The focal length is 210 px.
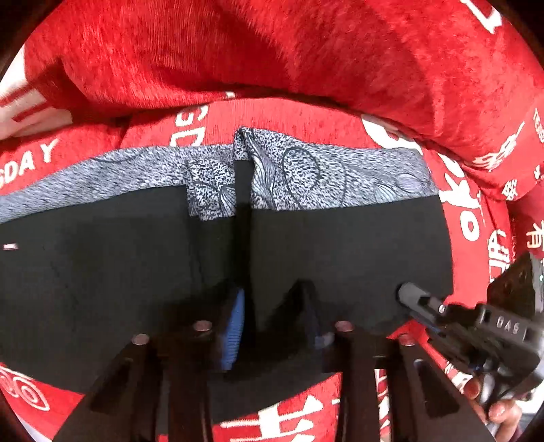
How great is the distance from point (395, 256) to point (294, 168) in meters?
0.115

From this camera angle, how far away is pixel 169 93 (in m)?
0.141

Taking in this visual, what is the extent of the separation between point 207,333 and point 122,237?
96 mm

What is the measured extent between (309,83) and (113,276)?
22.6 centimetres

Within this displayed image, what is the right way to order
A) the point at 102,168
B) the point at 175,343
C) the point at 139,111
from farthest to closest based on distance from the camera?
the point at 139,111
the point at 102,168
the point at 175,343

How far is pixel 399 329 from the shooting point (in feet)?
0.532

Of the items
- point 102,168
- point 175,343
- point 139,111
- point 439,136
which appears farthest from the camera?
point 439,136

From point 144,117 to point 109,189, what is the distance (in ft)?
0.311

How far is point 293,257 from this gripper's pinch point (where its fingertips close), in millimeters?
23

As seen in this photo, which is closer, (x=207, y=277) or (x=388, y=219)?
(x=207, y=277)

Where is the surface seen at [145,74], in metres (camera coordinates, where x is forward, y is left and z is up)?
(0.112, 0.108, 0.132)

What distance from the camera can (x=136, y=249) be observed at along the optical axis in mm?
120

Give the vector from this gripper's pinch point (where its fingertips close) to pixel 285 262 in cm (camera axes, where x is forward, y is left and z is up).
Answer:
(0.7, -0.8, 1.4)

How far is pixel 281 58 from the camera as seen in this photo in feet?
0.402

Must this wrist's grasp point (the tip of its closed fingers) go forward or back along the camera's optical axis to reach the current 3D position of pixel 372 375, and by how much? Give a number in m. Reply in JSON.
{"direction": "back", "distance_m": 0.079}

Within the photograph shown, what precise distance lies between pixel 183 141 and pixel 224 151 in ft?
0.154

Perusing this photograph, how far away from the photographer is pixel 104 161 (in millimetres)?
109

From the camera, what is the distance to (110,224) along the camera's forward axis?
0.116 m

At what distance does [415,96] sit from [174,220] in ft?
0.813

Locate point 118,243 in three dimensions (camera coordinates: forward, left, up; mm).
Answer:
(117, 109, -8)

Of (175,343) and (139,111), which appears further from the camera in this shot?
(139,111)

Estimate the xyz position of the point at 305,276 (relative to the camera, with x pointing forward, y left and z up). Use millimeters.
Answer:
(138, -21, -30)

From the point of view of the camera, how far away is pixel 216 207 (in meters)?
0.136

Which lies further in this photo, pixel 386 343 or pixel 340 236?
pixel 340 236

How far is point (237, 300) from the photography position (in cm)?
10.8

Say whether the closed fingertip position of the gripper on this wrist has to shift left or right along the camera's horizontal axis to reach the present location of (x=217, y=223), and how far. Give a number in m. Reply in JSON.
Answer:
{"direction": "left", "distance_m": 0.038}

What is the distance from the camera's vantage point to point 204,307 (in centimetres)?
12.5
